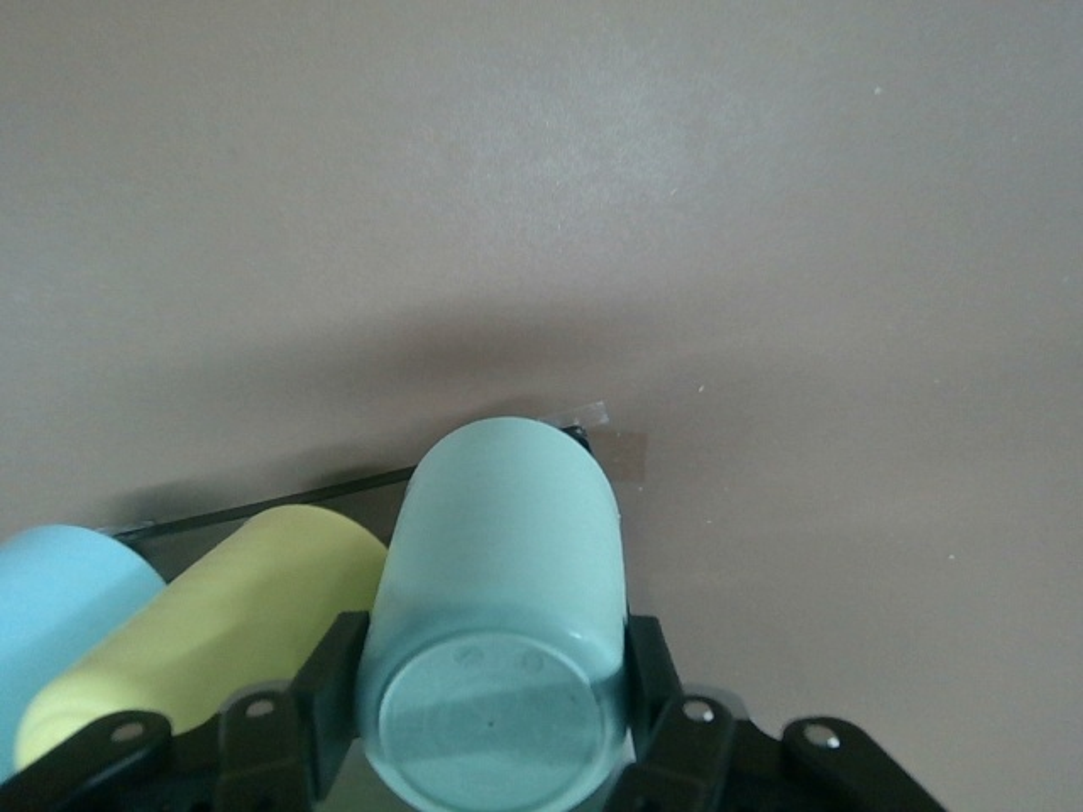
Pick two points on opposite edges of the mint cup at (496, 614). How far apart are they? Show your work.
Real size ≈ 5.6 cm
Opposite edges: (371, 614), (626, 614)
Size in the image = 626 − 371 = 255 px
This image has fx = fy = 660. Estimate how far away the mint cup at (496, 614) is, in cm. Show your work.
Distance = focal length × real size ÷ size in the image = 660 × 5.6 ÷ 255 = 14.5 cm
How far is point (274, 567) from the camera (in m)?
0.185
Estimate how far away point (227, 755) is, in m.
0.102
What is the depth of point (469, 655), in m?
0.125
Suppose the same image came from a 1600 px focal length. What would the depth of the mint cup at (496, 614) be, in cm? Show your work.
Distance = focal length × real size ÷ size in the image = 1600 × 5.6 ÷ 255 = 35.1 cm
